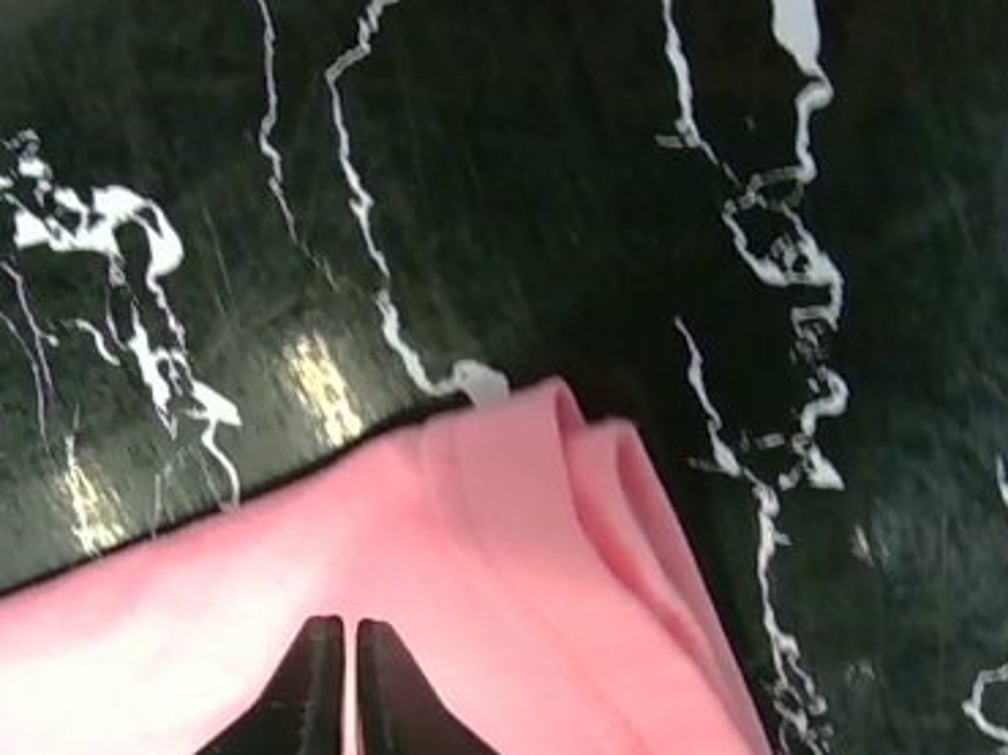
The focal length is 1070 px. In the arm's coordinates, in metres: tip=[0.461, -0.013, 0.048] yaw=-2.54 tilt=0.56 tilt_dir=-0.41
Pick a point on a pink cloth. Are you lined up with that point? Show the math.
Pink cloth: at (508, 532)
Spot straight below the gripper: (403, 555)
Error right in the image ≈ 0.017 m
Error up in the image ≈ 0.008 m
Image right, in the arm's axes = (cos(yaw), sin(yaw)) = (cos(-2.54), sin(-2.54)) = (-0.824, -0.566)
Image up, in the arm's axes = (-sin(yaw), cos(yaw)) = (0.566, -0.824)
Move = error right × image right + error up × image up = 0.017 × (-0.824, -0.566) + 0.008 × (0.566, -0.824) = (-0.009, -0.016) m
New position = tip + move = (0.461, -0.013) + (-0.009, -0.016) = (0.452, -0.029) m
Length of the move = √((-0.009)² + (-0.016)²) = 0.018 m
Lined up (within 0.02 m)? 0.018 < 0.02, so yes
